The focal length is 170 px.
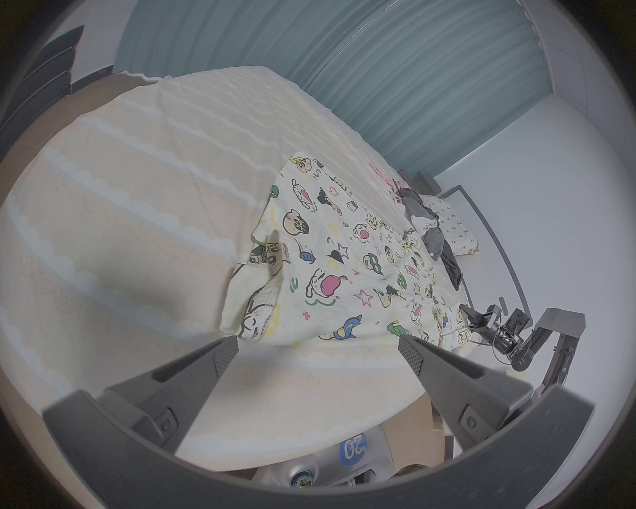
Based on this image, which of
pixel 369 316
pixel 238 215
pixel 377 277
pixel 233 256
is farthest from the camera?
pixel 377 277

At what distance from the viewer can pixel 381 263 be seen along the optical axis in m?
0.336

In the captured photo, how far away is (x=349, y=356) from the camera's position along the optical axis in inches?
6.91

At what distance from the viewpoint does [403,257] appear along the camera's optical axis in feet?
1.362

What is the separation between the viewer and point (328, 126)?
61.6 cm

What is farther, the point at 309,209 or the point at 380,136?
the point at 380,136

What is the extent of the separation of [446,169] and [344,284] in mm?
2342

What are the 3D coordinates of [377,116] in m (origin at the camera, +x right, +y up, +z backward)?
(0.517, 1.174, -1.165)

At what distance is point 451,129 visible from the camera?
1.167 meters

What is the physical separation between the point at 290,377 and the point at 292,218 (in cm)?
18.0

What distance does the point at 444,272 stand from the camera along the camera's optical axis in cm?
78.5

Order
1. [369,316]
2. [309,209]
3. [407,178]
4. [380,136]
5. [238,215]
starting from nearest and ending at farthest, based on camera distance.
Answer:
[238,215] → [369,316] → [309,209] → [380,136] → [407,178]

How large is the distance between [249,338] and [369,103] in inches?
65.63

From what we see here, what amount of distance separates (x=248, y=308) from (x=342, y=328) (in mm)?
102

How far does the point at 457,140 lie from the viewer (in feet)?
4.143

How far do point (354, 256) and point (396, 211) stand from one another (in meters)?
0.459

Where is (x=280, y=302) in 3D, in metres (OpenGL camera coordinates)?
(-0.028, -0.037, -0.128)

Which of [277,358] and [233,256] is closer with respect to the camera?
[277,358]

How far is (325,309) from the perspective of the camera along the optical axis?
15.8 cm

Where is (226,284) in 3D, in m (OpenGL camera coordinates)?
(-0.077, -0.025, -0.135)

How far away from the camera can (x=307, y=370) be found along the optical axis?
140 mm

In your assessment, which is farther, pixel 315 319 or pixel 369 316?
pixel 369 316

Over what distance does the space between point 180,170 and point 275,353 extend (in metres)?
0.212
